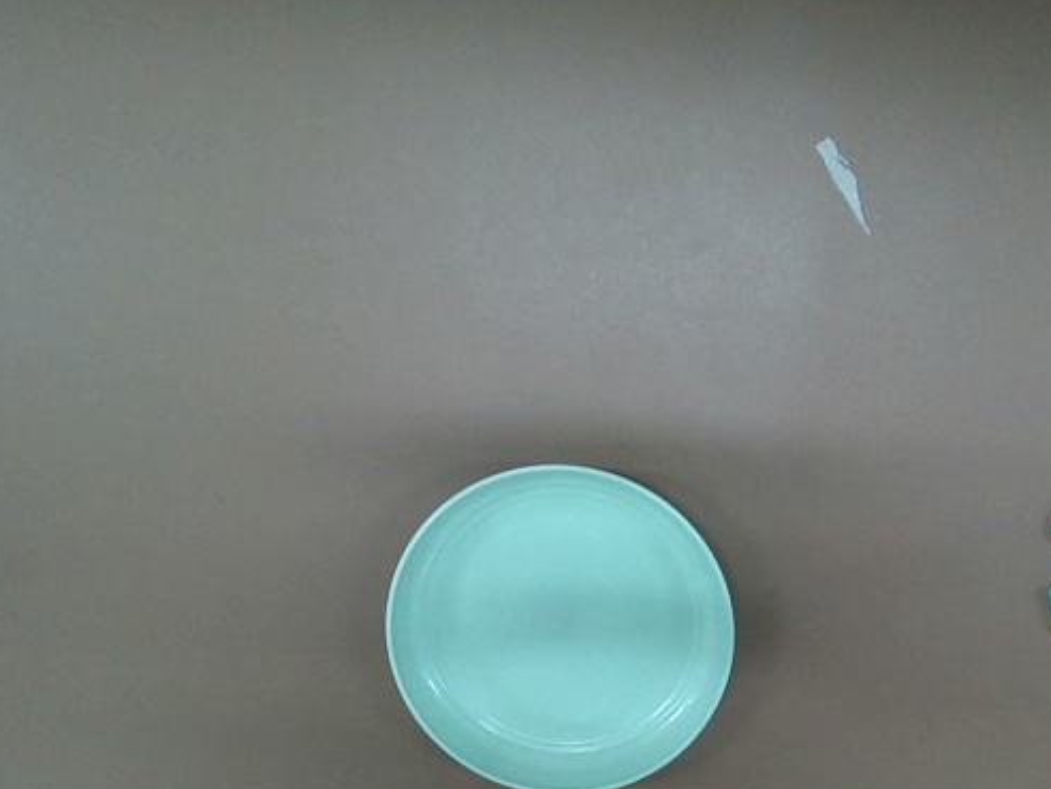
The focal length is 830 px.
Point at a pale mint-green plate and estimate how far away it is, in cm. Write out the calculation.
Position in the image: (562, 636)
Endpoints: (387, 630), (733, 630)
Span in the image = 733 − 387 = 346 px
Real span ≈ 19.9 cm
Distance from the camera = focal length × real span / span in the image = 830 × 19.9 / 346 = 47.7 cm
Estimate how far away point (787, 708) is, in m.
0.503
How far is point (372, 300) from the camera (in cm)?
46.1
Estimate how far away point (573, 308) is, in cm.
45.9
